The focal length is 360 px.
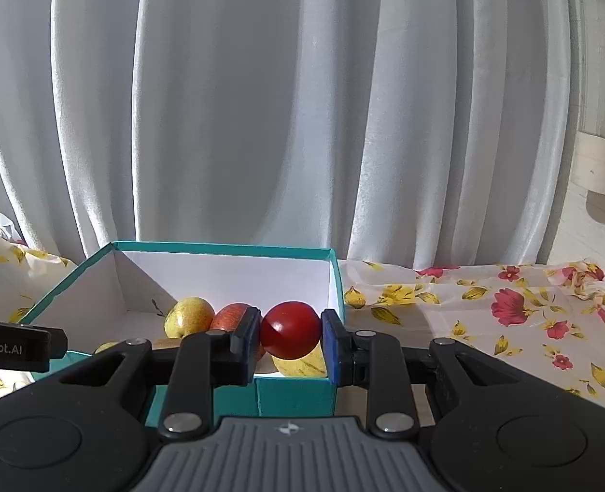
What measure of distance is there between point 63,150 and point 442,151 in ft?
1.875

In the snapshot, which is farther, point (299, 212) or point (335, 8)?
point (299, 212)

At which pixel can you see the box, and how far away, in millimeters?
(298, 396), 230 millimeters

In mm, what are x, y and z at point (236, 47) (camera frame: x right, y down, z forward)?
(-89, -273, 438)

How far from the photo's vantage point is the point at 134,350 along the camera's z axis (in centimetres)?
8.2

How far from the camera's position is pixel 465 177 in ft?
1.754

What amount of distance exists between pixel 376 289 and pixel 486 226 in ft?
0.858

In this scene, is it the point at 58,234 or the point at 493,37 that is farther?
the point at 58,234

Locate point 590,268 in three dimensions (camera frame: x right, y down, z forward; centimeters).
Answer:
(46.9, 4.3, 44.6)

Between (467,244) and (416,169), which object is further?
(467,244)

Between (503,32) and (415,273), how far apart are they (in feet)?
1.375

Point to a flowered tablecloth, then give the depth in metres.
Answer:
(500, 325), 0.436 metres

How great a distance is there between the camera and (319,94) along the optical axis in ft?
1.561

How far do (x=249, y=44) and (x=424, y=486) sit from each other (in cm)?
51.5

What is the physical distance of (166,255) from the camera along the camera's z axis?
425mm

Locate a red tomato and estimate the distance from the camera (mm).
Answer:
(290, 329), 129 mm

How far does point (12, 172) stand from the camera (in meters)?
0.445

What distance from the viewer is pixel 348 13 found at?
43.1 cm

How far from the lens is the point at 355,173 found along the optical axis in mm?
541

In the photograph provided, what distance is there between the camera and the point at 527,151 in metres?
0.544
